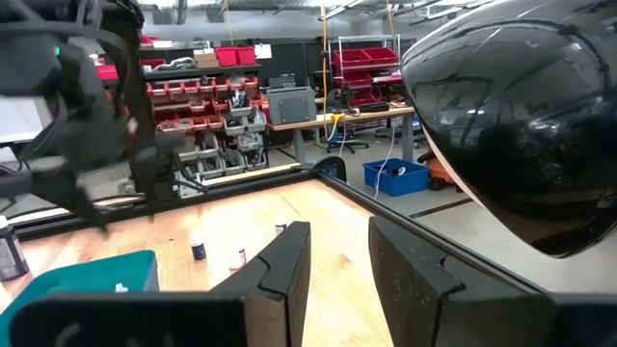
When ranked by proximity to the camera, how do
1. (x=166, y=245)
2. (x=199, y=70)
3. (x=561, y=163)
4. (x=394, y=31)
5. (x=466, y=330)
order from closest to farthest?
(x=466, y=330)
(x=561, y=163)
(x=166, y=245)
(x=199, y=70)
(x=394, y=31)

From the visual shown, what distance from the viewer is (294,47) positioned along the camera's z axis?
4251mm

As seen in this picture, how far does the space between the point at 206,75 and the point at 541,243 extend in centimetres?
223.1

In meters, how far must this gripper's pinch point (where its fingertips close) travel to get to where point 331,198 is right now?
0.566

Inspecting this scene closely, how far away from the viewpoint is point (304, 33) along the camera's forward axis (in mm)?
4368

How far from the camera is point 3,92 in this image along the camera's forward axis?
0.787 feet

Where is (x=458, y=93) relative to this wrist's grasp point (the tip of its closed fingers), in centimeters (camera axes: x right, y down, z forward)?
(4.5, -4.9, 0.7)

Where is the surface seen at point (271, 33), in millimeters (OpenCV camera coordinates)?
(-521, -1942, 4258)

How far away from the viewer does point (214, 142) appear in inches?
88.60

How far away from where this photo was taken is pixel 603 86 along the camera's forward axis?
3.76 inches

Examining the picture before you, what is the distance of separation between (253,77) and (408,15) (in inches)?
126.10

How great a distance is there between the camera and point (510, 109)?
0.106 metres

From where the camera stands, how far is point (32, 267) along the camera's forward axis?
498 mm

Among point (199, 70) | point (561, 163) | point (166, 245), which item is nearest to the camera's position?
point (561, 163)

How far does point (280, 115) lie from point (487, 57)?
2.233 meters

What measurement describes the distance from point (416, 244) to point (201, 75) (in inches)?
88.36

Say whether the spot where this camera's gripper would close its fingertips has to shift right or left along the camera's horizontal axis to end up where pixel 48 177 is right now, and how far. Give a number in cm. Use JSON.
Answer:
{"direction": "left", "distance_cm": 26.7}

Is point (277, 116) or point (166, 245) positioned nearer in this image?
point (166, 245)

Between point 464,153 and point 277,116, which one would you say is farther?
point 277,116

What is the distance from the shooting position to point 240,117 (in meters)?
2.199

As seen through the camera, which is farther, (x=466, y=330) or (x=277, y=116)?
(x=277, y=116)

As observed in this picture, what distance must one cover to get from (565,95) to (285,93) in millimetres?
2268

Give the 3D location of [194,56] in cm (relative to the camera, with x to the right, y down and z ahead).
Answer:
(-76.9, -79.2, 207.2)

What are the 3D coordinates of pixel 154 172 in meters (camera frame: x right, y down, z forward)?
(-0.333, -0.006, 0.669)

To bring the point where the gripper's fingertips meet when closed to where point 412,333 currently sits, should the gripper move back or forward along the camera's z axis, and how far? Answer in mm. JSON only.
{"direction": "back", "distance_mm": 36}

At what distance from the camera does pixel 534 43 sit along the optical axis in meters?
0.106

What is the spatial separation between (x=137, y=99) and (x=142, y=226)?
246 mm
